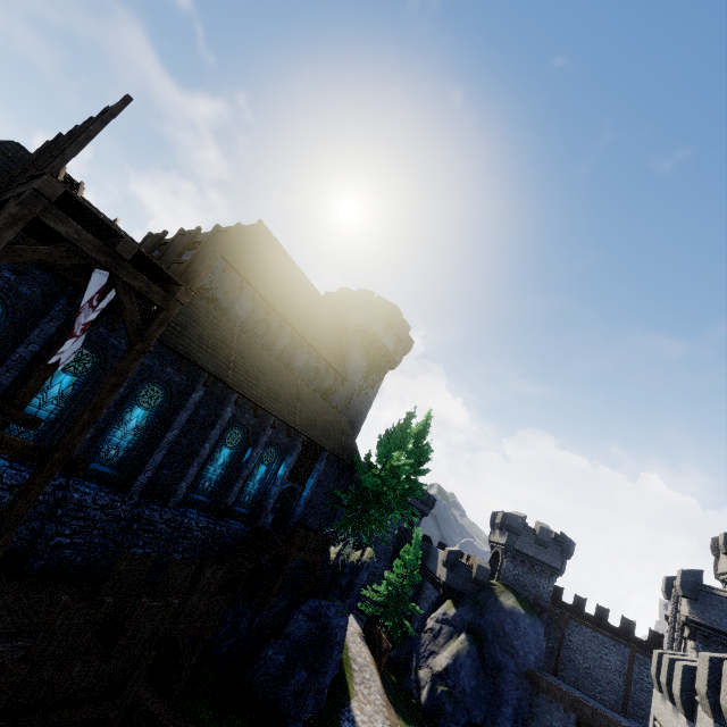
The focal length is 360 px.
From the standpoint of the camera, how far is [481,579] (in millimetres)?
35281

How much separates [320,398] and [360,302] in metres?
10.8

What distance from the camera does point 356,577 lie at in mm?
26797

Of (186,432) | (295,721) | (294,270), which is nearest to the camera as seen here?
(186,432)

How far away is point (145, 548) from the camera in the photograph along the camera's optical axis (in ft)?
50.8

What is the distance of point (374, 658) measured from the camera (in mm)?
30203

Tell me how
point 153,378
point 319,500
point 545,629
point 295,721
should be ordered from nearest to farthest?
point 153,378
point 295,721
point 319,500
point 545,629

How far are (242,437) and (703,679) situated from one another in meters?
20.8

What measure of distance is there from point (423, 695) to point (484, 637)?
6.82m

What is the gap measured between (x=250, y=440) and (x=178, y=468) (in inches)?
155

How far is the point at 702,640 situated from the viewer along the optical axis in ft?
83.3

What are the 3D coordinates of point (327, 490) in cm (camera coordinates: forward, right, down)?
(2641, -260, 920)

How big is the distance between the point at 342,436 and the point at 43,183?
23.3m

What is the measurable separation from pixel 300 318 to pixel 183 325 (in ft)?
34.3

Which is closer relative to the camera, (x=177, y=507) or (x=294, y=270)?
(x=177, y=507)

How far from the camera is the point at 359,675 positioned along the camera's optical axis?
26594 millimetres

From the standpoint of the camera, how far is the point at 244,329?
22031 millimetres

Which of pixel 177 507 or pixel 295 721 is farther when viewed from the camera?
pixel 295 721

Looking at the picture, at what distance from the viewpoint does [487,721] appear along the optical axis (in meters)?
27.4

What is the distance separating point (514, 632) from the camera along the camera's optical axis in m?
31.3

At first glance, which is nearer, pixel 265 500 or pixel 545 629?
pixel 265 500

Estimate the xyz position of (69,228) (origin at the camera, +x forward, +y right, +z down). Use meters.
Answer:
(6.80, -5.49, -2.52)

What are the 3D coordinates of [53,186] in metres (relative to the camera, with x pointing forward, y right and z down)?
(6.41, -5.46, -3.11)
